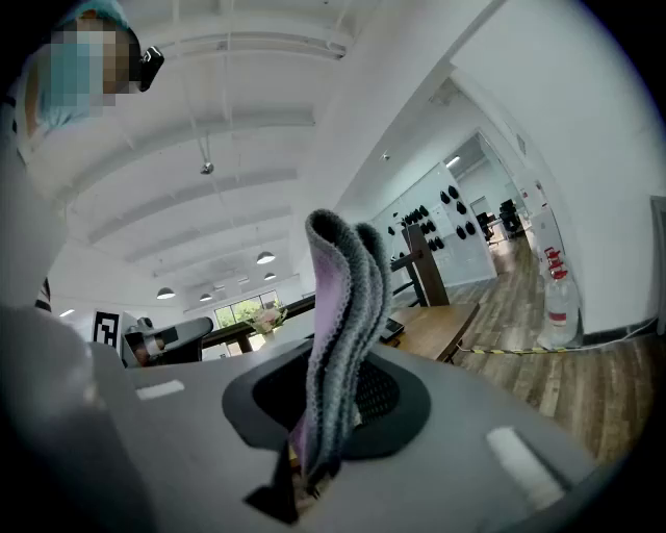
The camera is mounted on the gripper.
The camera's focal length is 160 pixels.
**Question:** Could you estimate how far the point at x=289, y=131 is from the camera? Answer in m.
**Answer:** Roughly 2.40 meters from the viewpoint.

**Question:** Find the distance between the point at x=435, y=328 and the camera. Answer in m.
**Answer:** About 0.59 meters from the camera.

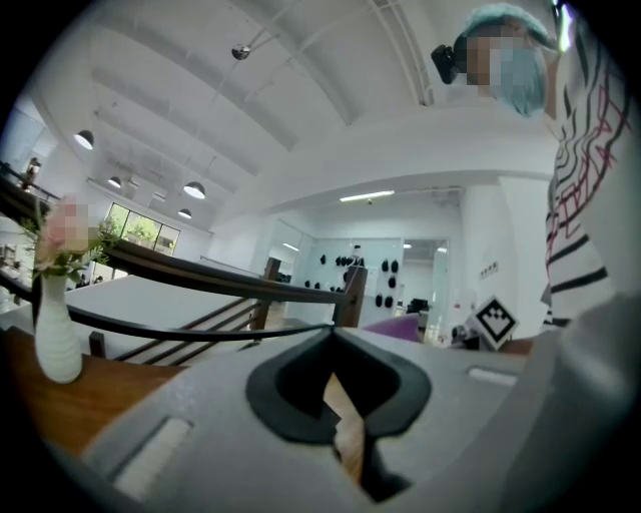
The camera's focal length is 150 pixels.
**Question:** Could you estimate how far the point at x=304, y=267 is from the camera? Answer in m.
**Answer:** Roughly 4.52 meters from the viewpoint.

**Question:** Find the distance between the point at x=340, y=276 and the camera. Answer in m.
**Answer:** About 3.91 meters from the camera.

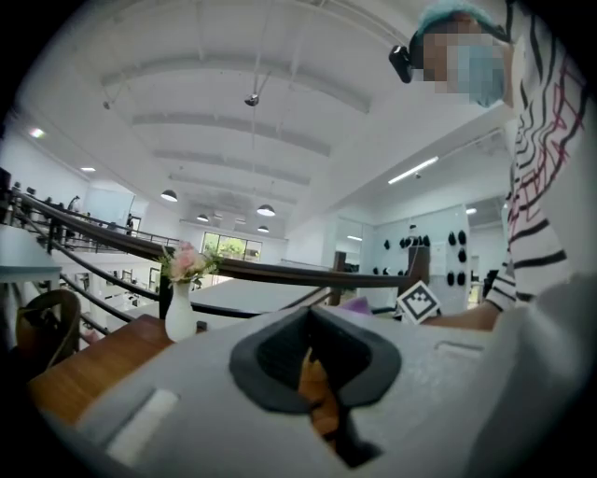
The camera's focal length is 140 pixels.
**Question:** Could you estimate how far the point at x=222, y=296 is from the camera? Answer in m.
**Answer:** Roughly 1.83 meters from the viewpoint.

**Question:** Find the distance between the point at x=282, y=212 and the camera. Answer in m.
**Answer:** About 6.27 meters from the camera.

